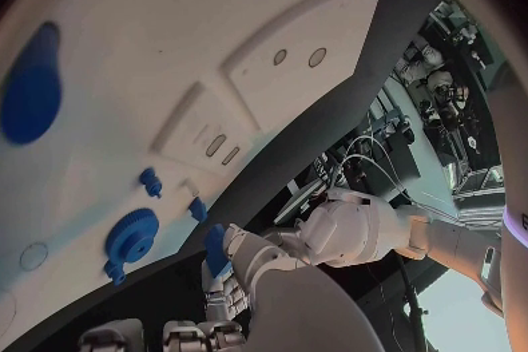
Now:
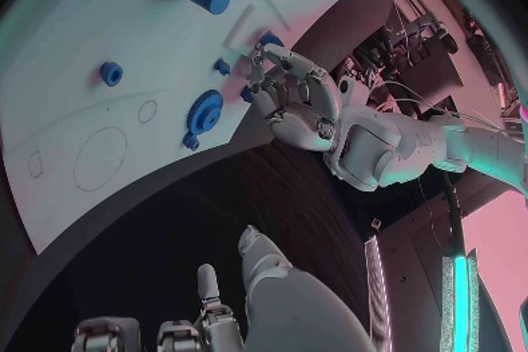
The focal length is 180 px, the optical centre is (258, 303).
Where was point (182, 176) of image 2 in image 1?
[115, 291]
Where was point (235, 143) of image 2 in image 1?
[187, 249]
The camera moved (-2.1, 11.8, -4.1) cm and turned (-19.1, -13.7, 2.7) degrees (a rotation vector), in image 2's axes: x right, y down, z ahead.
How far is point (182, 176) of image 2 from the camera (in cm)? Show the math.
Same point in image 1: (115, 291)
Lens distortion: too large to triangulate
Depth by eye ≈ 32.2 cm
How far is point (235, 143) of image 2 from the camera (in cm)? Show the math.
Same point in image 1: (187, 249)
Lens distortion: too large to triangulate
Depth by eye ≈ 41.1 cm
